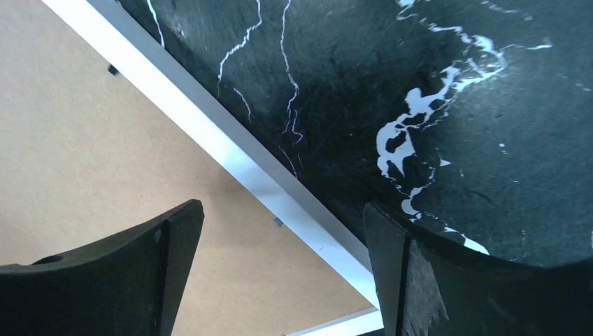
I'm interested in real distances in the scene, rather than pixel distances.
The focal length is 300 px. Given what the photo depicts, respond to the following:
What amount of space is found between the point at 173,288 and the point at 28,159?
0.15m

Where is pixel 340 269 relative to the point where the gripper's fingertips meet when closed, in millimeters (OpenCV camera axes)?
(31, 35, 14)

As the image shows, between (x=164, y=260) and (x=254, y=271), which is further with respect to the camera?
(x=254, y=271)

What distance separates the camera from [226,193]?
162 millimetres

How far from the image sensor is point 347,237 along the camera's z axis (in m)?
0.16

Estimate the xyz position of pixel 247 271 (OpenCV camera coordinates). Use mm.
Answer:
(-31, 63, 192)

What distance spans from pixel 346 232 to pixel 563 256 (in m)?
0.10

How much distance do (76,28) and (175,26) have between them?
1.63 inches

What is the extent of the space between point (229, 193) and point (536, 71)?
0.14 metres

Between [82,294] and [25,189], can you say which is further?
[25,189]

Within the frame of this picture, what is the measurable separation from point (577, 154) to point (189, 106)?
6.24 inches

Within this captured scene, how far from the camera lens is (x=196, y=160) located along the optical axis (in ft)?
0.51

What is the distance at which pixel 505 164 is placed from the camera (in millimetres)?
124

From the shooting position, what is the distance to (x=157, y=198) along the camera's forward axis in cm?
17.6

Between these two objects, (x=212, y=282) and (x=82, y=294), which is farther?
(x=212, y=282)

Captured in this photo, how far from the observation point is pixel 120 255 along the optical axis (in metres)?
0.08

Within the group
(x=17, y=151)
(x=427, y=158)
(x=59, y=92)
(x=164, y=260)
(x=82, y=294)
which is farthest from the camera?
(x=17, y=151)

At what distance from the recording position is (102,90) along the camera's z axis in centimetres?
14.5

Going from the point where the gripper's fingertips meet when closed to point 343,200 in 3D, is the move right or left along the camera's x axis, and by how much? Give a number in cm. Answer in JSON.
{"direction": "right", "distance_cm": 3.2}

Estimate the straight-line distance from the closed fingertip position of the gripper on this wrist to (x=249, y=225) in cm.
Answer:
3.1

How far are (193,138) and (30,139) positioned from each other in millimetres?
113

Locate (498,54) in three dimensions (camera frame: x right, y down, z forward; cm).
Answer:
(7.0, -4.1, 10.5)

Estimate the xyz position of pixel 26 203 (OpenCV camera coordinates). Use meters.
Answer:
(-0.192, 0.023, 0.212)

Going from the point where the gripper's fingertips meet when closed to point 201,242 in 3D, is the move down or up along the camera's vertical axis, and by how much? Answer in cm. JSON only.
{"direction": "down", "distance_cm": 2.7}

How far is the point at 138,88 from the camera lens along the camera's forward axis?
13.9 cm

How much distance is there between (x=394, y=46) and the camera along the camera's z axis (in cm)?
11.2

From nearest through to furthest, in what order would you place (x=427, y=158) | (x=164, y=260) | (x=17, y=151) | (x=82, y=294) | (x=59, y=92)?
(x=82, y=294), (x=164, y=260), (x=427, y=158), (x=59, y=92), (x=17, y=151)
